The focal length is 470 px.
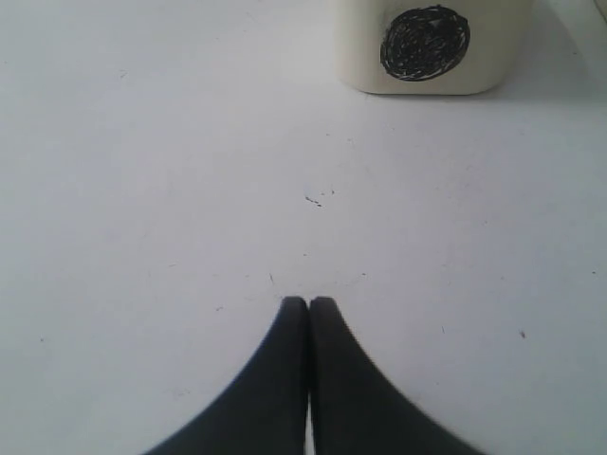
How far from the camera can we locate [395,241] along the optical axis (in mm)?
294

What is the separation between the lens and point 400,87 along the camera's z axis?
39.4cm

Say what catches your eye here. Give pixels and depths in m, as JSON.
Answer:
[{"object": "circle bin", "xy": [427, 42], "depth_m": 0.360}]

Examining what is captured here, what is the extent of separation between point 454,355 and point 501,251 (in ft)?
0.267

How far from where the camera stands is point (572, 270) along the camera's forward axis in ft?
0.908

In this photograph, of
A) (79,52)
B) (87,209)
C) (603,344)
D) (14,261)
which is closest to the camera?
(603,344)

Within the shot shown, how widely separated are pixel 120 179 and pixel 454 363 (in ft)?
0.828

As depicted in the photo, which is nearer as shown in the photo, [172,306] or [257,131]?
[172,306]

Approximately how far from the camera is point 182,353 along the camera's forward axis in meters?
0.243

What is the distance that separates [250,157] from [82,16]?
0.324m

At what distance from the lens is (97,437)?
0.216 meters

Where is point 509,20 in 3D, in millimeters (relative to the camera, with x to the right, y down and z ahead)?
(152, -136, 345)

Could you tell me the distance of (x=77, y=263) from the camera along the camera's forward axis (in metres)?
0.287

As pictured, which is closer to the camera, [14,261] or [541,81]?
[14,261]

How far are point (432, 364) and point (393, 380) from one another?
2.3 centimetres

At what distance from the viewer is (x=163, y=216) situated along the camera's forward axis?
1.028ft

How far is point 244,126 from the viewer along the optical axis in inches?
15.07

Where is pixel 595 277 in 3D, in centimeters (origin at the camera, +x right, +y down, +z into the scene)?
(17.0, 4.1, 27.3)
